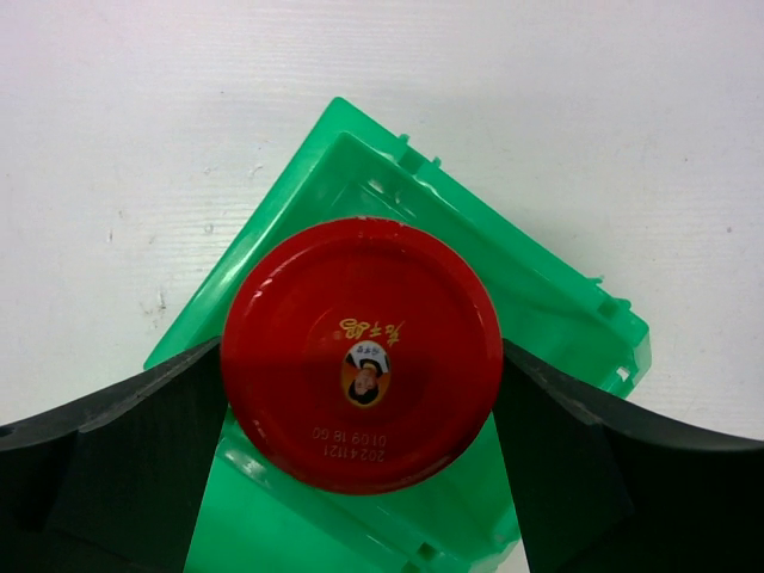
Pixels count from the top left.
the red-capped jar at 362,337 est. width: 6.3 centimeters
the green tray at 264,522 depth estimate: 24.8 centimeters
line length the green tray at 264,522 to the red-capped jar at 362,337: 18.9 centimeters
